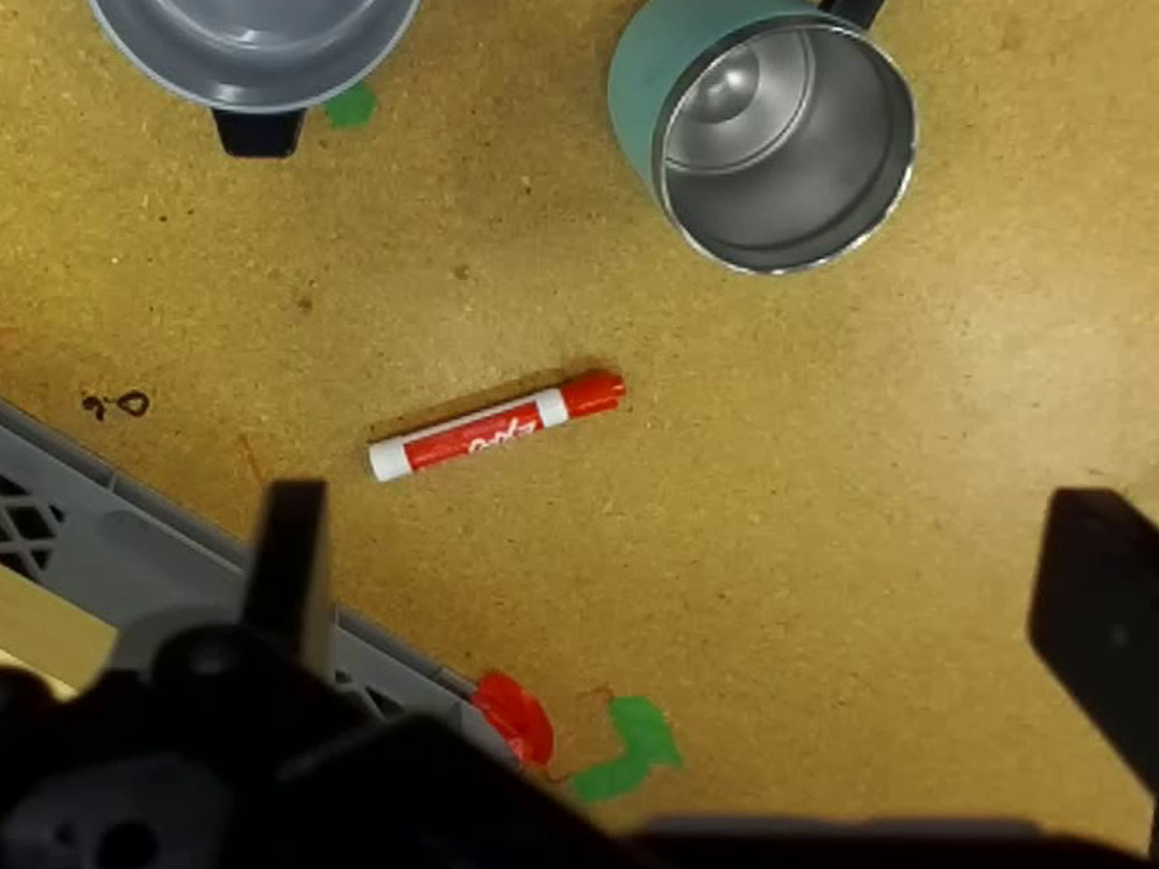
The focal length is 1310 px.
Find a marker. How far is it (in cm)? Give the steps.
Position in the image: (585, 397)
Endpoints: (372, 464), (623, 383)
Apparent size = √((623 − 372)² + (464 − 383)²) = 264 px
Real size ≈ 12.1 cm
Distance from the camera = focal length × real size ÷ apparent size = 1310 × 12.1 ÷ 264 = 60.0 cm
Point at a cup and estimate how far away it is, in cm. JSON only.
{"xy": [760, 102], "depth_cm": 53.0}
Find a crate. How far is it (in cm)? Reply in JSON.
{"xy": [31, 498], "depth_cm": 58.6}
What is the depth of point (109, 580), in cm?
58.5
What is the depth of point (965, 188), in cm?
57.0
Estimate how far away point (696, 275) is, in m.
0.583
